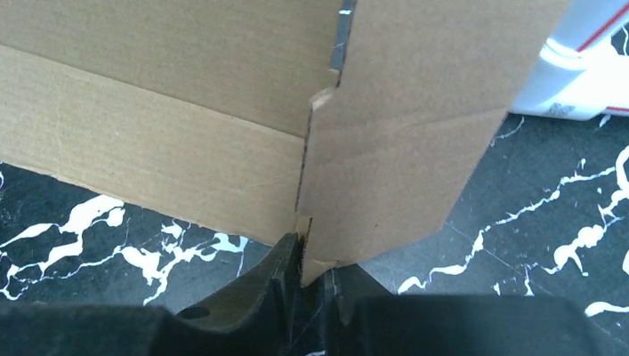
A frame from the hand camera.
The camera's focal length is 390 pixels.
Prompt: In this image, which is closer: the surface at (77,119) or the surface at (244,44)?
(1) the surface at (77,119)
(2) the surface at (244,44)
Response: 2

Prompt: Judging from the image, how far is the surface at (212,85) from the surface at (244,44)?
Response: 20 millimetres

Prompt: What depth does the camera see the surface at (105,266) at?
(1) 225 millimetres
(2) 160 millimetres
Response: 2

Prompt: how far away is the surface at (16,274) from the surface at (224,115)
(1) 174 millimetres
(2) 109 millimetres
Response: 2

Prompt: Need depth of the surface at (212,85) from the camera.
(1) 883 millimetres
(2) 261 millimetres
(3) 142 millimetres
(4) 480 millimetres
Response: 3

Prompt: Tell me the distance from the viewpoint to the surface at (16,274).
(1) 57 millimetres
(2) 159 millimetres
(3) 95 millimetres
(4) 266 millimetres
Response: 2

